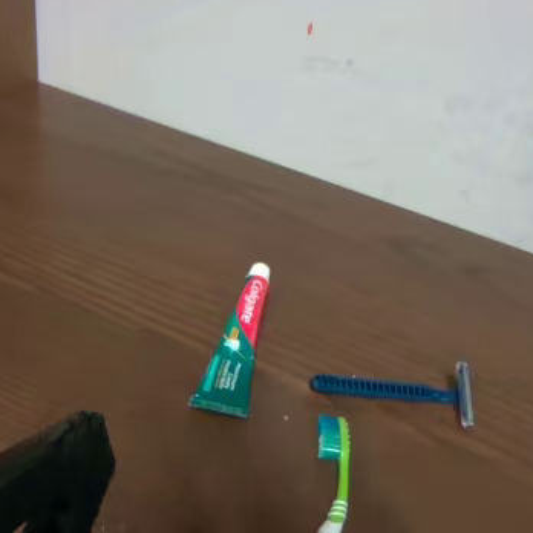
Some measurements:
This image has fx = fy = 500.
Wedging a spacer between the blue ribbed handle and the toothpaste tube, should it be placed just right or left of the toothpaste tube in the image?

right

Would pushing the toothpaste tube to the right, as seen from the camera, move it toward the blue ribbed handle?

yes

